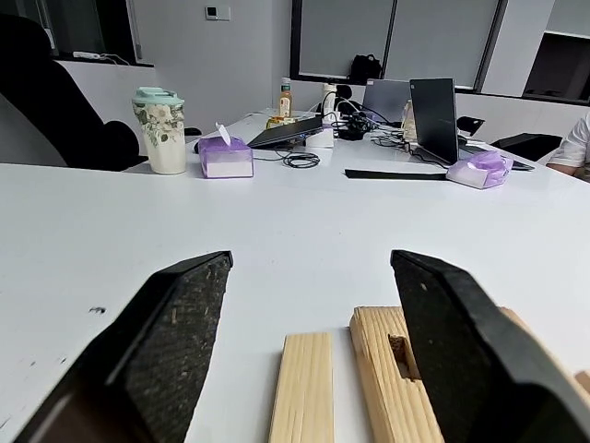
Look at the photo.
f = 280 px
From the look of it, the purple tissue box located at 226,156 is 22.2 inches from the camera.
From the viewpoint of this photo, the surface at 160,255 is 12.7 inches away.
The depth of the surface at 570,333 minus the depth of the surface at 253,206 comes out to -8.0 inches.
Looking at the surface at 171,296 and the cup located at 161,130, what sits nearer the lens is the surface at 171,296.
